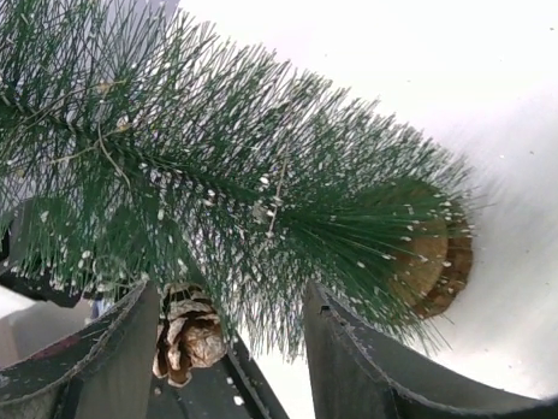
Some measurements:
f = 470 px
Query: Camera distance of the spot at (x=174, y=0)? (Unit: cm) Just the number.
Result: 65.3
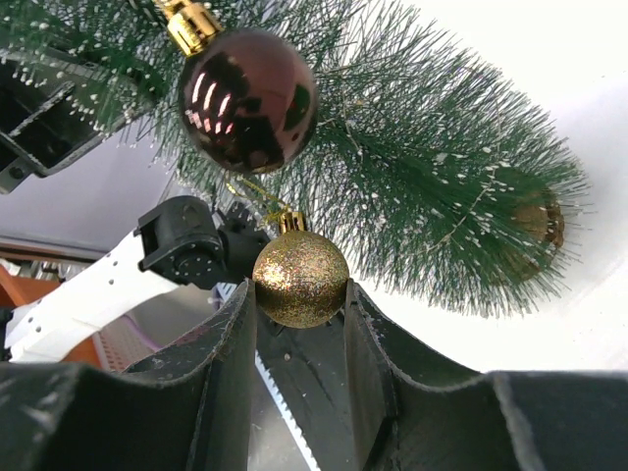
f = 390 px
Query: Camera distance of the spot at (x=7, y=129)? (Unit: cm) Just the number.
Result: 17.4
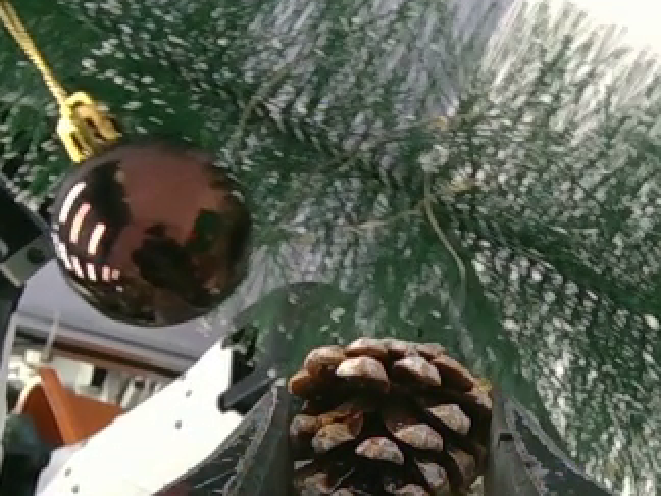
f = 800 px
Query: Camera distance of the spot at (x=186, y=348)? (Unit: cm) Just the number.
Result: 84.0
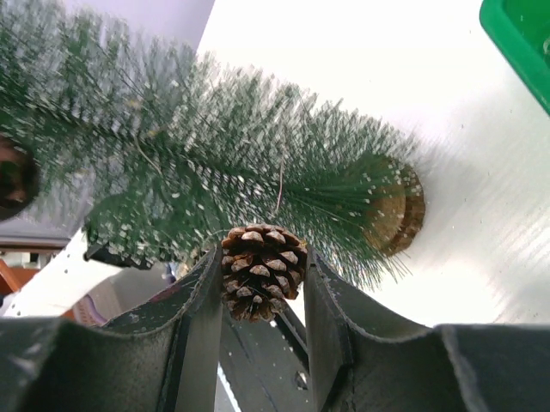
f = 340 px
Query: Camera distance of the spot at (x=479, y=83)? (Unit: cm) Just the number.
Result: 24.1
